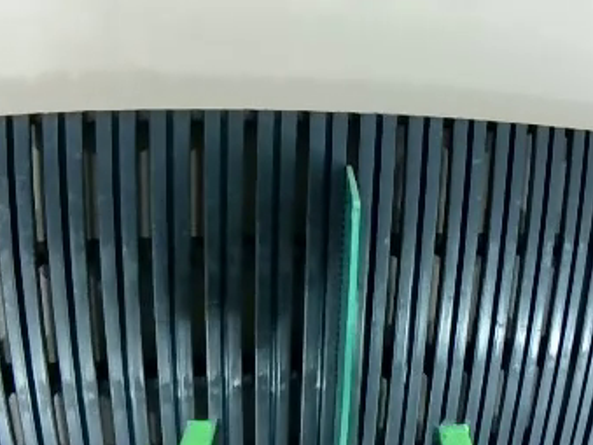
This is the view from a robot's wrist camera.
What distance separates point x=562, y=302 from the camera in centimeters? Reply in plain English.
Approximately 21.8 cm.
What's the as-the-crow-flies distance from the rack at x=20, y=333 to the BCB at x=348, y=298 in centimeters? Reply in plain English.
About 10.4 cm.
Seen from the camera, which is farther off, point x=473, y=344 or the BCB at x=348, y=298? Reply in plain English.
I think point x=473, y=344.
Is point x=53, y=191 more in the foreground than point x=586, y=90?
Yes.
